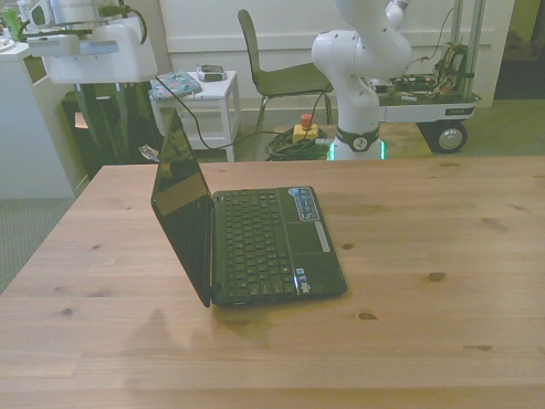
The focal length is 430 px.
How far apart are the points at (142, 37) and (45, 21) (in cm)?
14.8
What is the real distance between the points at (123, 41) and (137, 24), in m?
0.028
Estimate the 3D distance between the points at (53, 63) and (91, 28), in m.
0.112
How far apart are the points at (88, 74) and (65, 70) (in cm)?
5.1
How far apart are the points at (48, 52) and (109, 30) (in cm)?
14.7
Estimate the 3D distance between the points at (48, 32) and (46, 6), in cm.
4.7
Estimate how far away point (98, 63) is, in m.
0.592
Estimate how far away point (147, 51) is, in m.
0.573
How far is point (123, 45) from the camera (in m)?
0.557
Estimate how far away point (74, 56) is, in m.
0.612
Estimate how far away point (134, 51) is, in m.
0.556
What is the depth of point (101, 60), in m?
0.587
